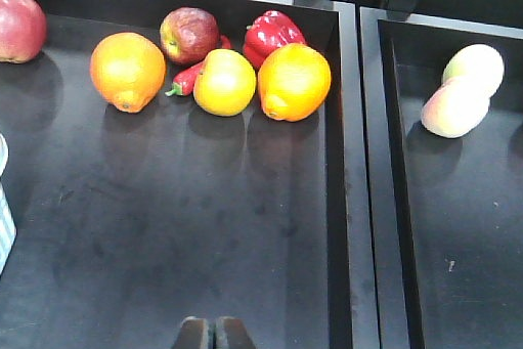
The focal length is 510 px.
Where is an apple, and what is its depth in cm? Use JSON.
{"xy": [189, 30], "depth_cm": 66.9}
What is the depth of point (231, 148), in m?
0.652
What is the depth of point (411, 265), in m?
0.532
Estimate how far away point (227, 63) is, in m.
0.624
